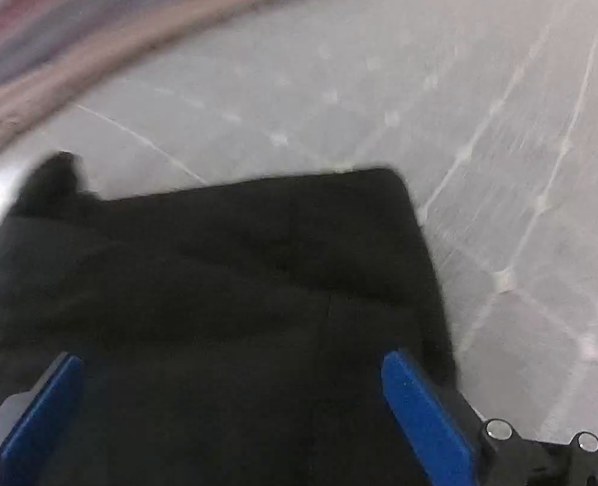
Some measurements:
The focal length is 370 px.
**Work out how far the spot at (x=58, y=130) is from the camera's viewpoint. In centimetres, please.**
47 cm.

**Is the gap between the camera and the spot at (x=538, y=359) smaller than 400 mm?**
Yes.

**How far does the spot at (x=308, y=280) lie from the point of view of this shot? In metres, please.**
0.17 m.

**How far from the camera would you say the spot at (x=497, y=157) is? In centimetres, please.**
25 cm.

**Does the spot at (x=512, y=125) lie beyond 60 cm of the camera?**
No.

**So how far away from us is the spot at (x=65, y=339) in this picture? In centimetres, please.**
16 cm.

